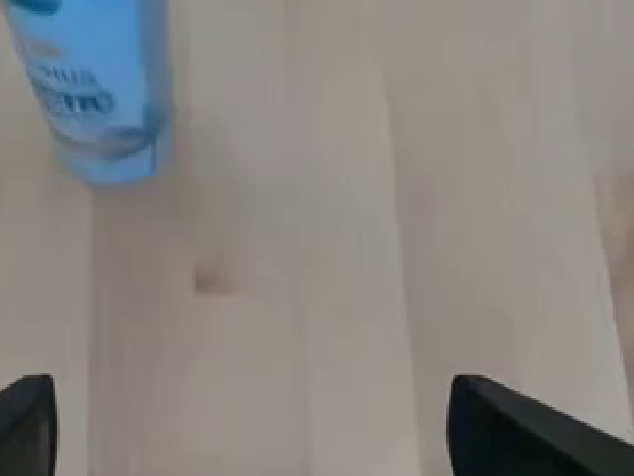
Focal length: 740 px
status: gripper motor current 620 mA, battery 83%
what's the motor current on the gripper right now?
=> the gripper motor current is 620 mA.
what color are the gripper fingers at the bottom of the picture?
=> they're black.
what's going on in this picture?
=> a blue container with printed lettering is at the top left of a pale wooden surface, with two dark gripper fingertips poking in from the bottom.
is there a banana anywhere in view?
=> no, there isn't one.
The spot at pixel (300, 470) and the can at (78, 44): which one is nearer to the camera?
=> can at (78, 44)
